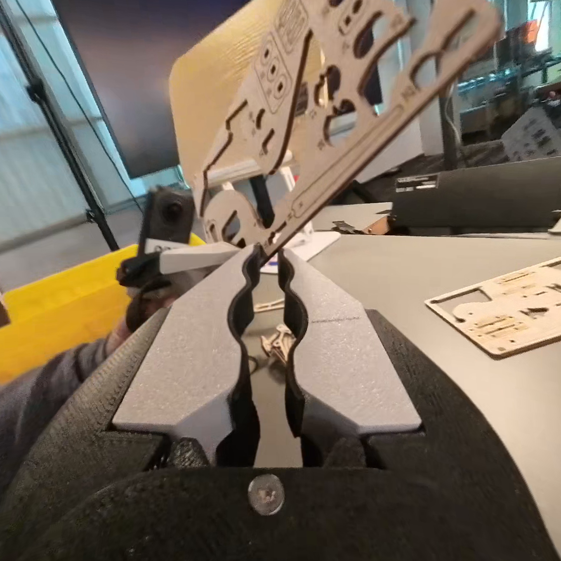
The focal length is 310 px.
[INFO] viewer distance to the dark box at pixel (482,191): 48.7 centimeters
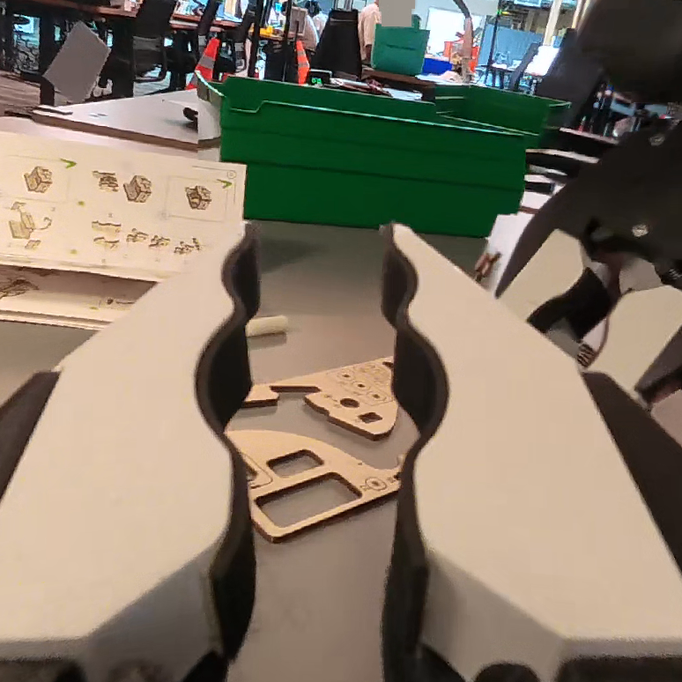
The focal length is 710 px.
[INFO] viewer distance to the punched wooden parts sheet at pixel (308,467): 28.9 centimeters
